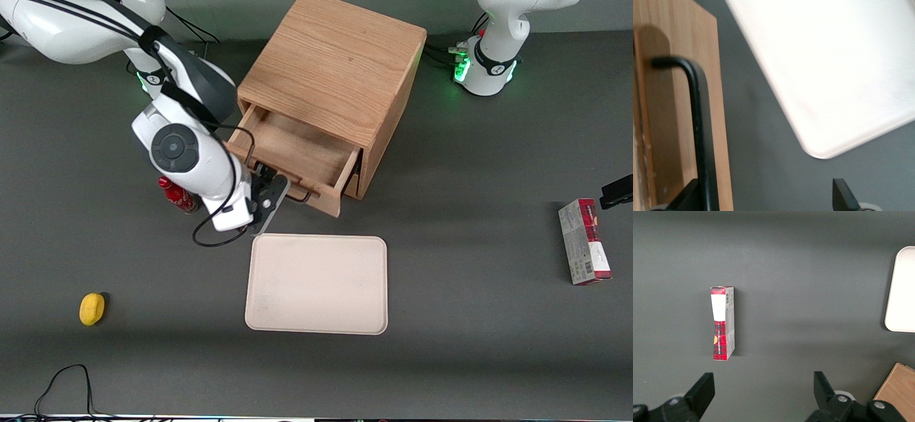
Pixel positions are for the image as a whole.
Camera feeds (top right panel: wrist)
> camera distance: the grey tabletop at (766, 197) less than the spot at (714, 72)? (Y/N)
N
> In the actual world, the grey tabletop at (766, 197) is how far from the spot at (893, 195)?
230mm
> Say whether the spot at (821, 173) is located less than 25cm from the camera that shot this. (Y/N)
N
